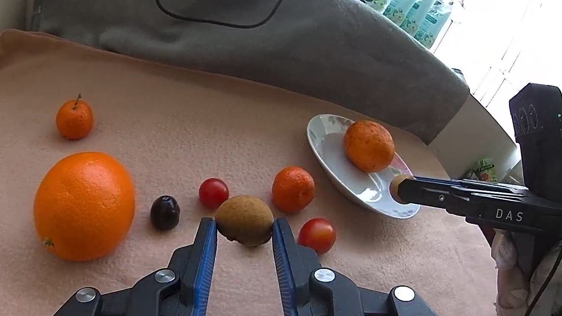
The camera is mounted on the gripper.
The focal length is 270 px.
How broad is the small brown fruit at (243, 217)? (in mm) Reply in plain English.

The physical width of the small brown fruit at (243, 217) comes out to 26 mm.

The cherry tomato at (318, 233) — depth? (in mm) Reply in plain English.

Measured from the camera, the cherry tomato at (318, 233) is 204 mm away.

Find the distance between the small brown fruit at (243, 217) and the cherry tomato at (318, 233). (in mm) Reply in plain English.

The small brown fruit at (243, 217) and the cherry tomato at (318, 233) are 112 mm apart.

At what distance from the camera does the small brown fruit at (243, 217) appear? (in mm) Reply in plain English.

Judging by eye, the small brown fruit at (243, 217) is 115 mm from the camera.

